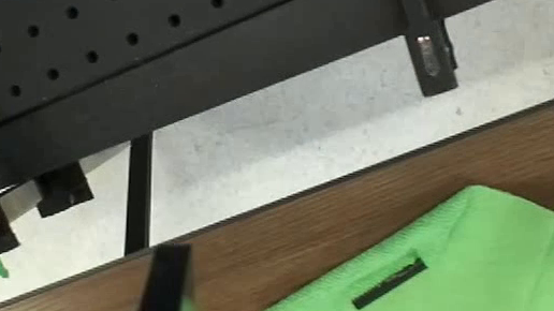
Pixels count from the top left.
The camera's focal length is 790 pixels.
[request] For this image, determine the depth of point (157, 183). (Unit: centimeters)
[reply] 127.9
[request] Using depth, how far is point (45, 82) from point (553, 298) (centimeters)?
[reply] 31.2
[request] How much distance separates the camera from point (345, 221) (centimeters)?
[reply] 47.0
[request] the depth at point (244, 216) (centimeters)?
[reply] 48.9
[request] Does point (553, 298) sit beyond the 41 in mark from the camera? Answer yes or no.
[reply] no
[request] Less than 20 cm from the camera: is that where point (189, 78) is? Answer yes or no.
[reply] no
